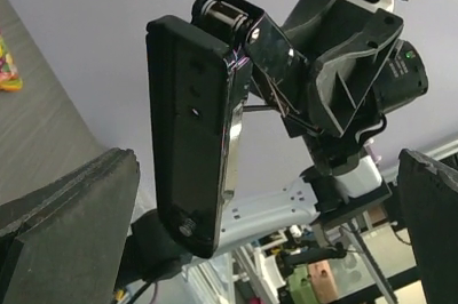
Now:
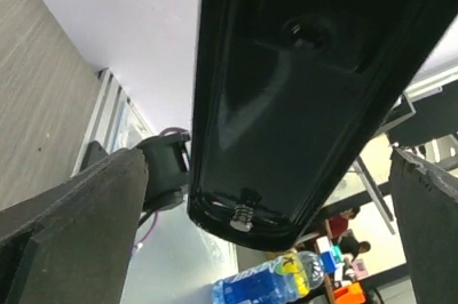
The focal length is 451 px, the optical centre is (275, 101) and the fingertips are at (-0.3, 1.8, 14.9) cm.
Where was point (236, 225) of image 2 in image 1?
[183, 230]
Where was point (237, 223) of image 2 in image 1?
[183, 228]
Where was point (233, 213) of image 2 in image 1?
[184, 222]
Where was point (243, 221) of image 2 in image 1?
[187, 228]
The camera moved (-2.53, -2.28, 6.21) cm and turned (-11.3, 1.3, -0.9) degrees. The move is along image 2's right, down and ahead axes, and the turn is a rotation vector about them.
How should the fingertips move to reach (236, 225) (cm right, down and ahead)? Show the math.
Same point in image 1: (183, 230)
Lens distortion: small
Without the rotation = (183, 230) rotated by (11.3, -1.3, 0.9) degrees = (174, 137)
Parallax in y = 137 - 225 = -88 px
Pixels from centre = 137 - 101 = 36 px
Depth = (focal length × move down - pixels from centre × move ahead) / parallax = (451 × (-2.28) - 36 × 6.21) / (-88) = (-1028.28 - 223.56) / (-88) = -1251.84 / (-88) = 14.2 cm
Right of the camera = (x - centre x) × depth / focal length = (236 - 275) × 14.2 / 451 = -1.2 cm
Down from the camera = (y - centre y) × depth / focal length = (225 - 101) × 14.2 / 451 = 3.9 cm
From the fingertips = (right, down, depth) - fingertips = (-1.2, 3.9, 14.2) - (-0.3, 1.8, 14.9) = (-0.9, 2.1, -0.7) cm
Is that point where the fingertips would close? yes
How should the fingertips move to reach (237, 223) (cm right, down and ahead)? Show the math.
Same point in image 1: (183, 228)
Lens distortion: small
Without the rotation = (183, 228) rotated by (11.3, -1.3, 0.9) degrees = (174, 135)
Parallax in y = 135 - 223 = -88 px
Pixels from centre = 135 - 101 = 34 px
Depth = (focal length × move down - pixels from centre × move ahead) / parallax = (451 × (-2.28) - 34 × 6.21) / (-88) = (-1028.28 - 211.14) / (-88) = -1239.42 / (-88) = 14.1 cm
Right of the camera = (x - centre x) × depth / focal length = (237 - 275) × 14.1 / 451 = -1.2 cm
Down from the camera = (y - centre y) × depth / focal length = (223 - 101) × 14.1 / 451 = 3.8 cm
From the fingertips = (right, down, depth) - fingertips = (-1.2, 3.8, 14.1) - (-0.3, 1.8, 14.9) = (-0.9, 2.0, -0.8) cm
Is that point where the fingertips would close? yes
